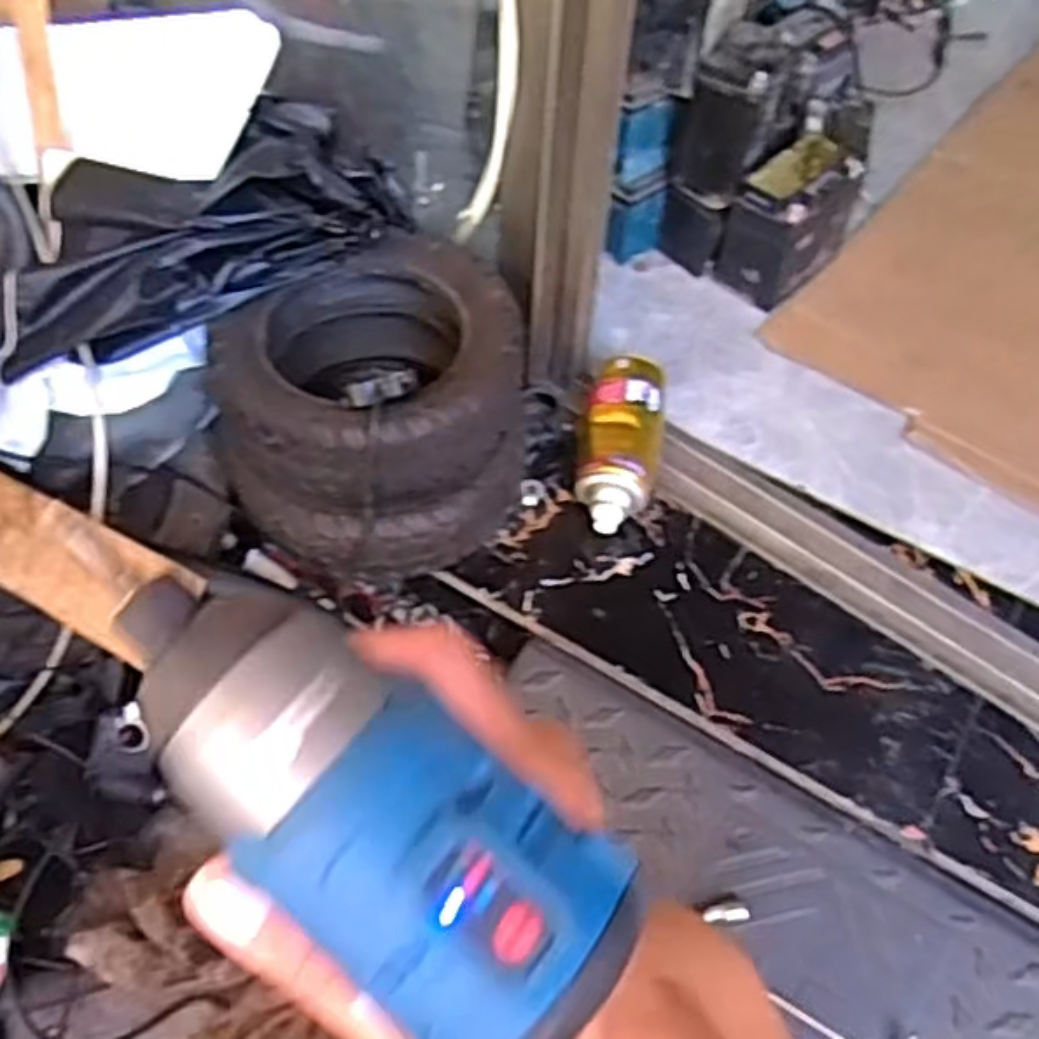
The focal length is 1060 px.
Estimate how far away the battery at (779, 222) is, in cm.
113.7
